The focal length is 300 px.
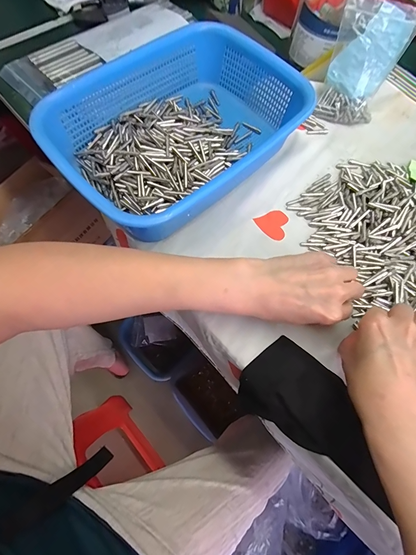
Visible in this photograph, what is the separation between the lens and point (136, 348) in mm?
975

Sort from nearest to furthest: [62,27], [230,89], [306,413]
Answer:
[306,413], [230,89], [62,27]

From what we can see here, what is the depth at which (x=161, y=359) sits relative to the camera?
99.5 centimetres

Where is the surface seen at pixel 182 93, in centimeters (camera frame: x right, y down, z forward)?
(-3.7, -26.5, 42.8)

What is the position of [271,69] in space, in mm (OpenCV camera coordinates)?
(80, -262, 375)

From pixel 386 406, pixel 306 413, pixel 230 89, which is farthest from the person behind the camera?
pixel 230 89

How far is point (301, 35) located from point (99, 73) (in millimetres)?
274

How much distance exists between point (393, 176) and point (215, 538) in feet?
1.81

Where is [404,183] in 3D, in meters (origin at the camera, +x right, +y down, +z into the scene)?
(0.241, -0.115, 0.365)

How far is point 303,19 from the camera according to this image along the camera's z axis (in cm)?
38.9

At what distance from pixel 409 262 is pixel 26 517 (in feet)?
1.59

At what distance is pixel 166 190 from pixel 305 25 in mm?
292

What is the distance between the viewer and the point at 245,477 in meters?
0.50

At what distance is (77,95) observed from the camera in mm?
336

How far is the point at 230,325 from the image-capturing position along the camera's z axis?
309mm

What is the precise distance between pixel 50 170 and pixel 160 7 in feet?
1.70

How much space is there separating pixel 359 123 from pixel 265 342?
35.1 cm

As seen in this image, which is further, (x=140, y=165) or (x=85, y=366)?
(x=85, y=366)

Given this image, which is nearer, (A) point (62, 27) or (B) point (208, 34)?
(B) point (208, 34)

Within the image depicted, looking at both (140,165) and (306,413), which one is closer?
(306,413)

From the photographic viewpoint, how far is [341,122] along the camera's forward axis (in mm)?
422

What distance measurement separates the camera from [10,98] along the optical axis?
489mm

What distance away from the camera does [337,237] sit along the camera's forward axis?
1.143 ft
